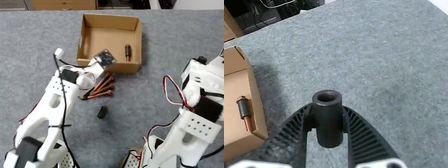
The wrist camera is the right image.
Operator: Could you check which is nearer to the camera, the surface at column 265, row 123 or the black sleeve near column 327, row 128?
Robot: the black sleeve near column 327, row 128
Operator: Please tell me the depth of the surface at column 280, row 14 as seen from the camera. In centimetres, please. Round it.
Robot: 144 cm
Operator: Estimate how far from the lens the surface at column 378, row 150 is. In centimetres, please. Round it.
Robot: 9 cm
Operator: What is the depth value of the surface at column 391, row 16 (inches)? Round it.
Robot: 17 in
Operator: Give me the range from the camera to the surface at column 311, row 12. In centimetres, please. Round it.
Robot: 46 cm
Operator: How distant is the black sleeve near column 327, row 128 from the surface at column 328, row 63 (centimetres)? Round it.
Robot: 27 cm
